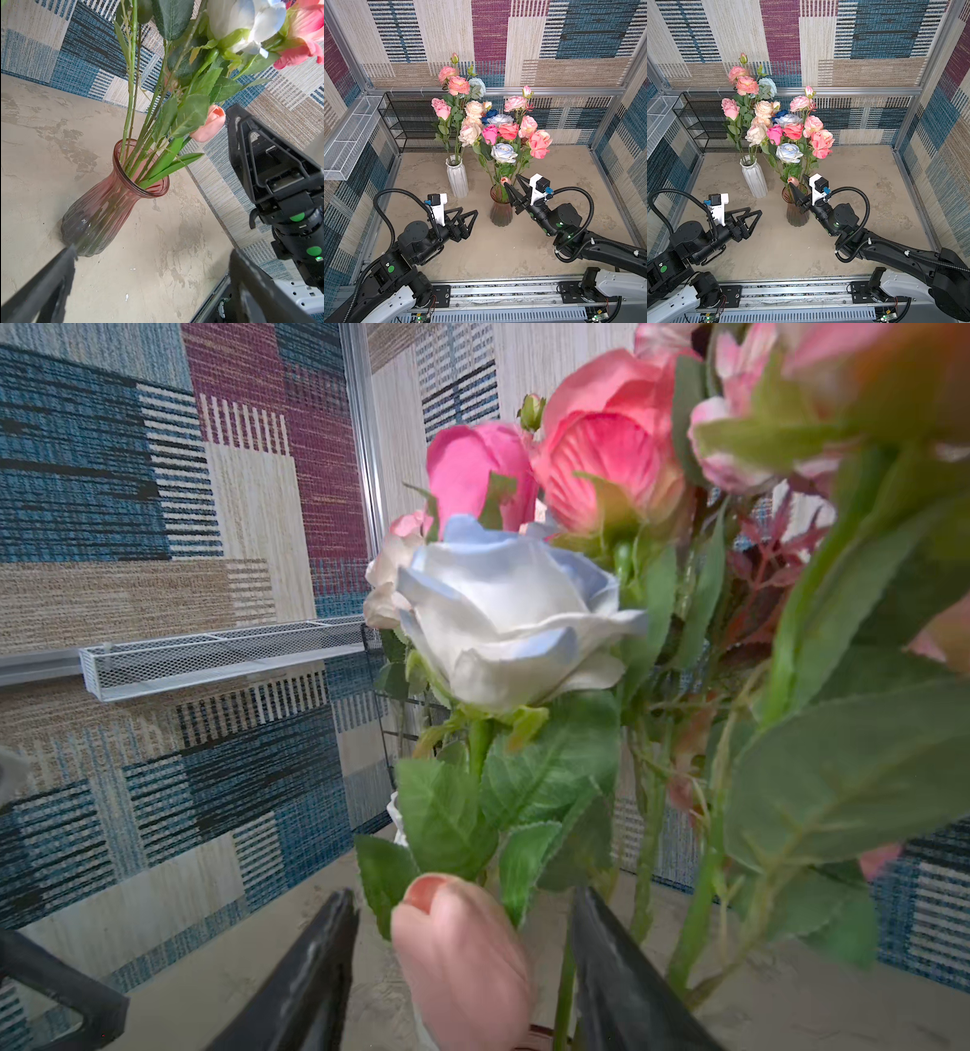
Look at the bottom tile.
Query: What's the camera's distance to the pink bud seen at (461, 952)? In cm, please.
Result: 10.5 cm.
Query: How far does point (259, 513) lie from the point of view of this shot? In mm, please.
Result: 643 mm.
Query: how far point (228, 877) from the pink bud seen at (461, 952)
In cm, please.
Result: 71.4 cm.
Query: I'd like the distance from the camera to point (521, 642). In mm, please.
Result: 108 mm.
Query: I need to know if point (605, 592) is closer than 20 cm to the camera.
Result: Yes.
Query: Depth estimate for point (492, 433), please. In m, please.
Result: 0.167 m.
